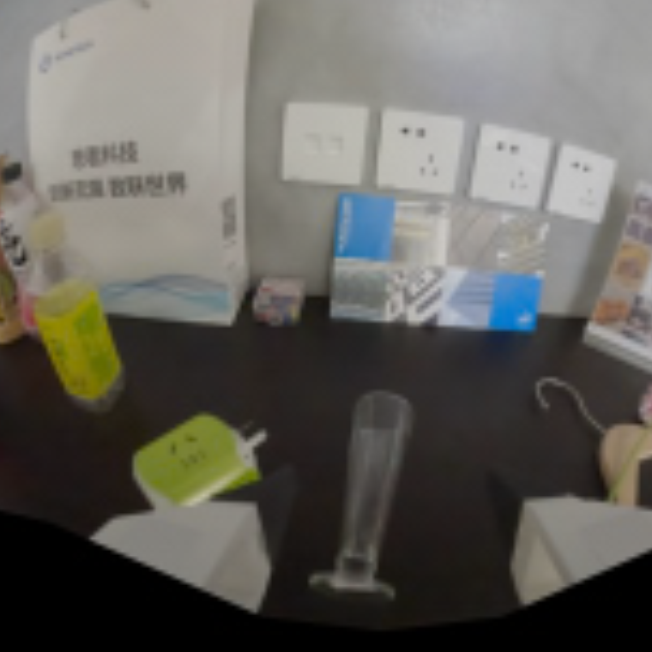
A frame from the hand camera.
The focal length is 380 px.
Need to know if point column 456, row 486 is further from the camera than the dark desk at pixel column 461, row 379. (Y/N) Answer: N
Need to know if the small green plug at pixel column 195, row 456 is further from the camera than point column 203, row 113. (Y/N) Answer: N
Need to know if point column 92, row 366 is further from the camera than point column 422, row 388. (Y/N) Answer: N
